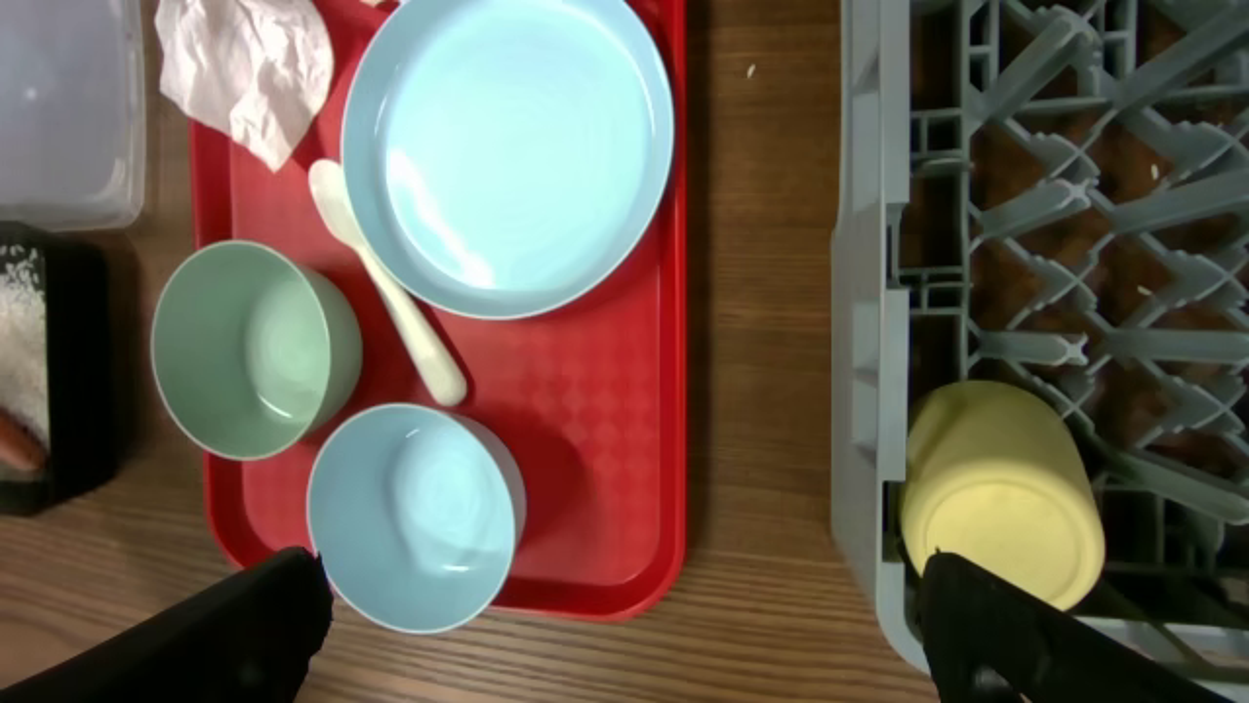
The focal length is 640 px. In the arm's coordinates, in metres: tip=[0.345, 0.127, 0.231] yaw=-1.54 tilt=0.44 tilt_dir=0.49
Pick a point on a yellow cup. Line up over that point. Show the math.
Yellow cup: at (1000, 506)
Spot straight below the gripper: (715, 403)
Error right in the picture ≈ 0.097 m
Error up in the picture ≈ -0.018 m
Picture right, in the arm's axes = (cos(yaw), sin(yaw)) = (cos(-1.54), sin(-1.54)) = (0.031, -1.000)
Picture up, in the arm's axes = (-sin(yaw), cos(yaw)) = (1.000, 0.031)
Move = error right × picture right + error up × picture up = 0.097 × (0.031, -1.000) + (-0.018) × (1.000, 0.031) = (-0.015, -0.098) m
Goal = tip + move = (0.345, 0.127) + (-0.015, -0.098) = (0.330, 0.029) m
Distance to move = √((-0.015)² + (-0.098)²) = 0.099 m
Lined up to begin with (within 0.02 m)? 0.099 ≥ 0.02, so no
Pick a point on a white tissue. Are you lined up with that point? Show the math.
White tissue: at (248, 51)
Spot straight below the gripper: (715, 403)
Error right in the picture ≈ -0.260 m
Error up in the picture ≈ 0.194 m
Picture right, in the arm's axes = (cos(yaw), sin(yaw)) = (cos(-1.54), sin(-1.54)) = (0.031, -1.000)
Picture up, in the arm's axes = (-sin(yaw), cos(yaw)) = (1.000, 0.031)
Move = error right × picture right + error up × picture up = -0.260 × (0.031, -1.000) + 0.194 × (1.000, 0.031) = (0.186, 0.266) m
Goal = tip + move = (0.345, 0.127) + (0.186, 0.266) = (0.531, 0.393) m
Distance to move = √(0.186² + 0.266²) = 0.325 m
Lined up (within 0.02 m)? 0.325 ≥ 0.02, so no
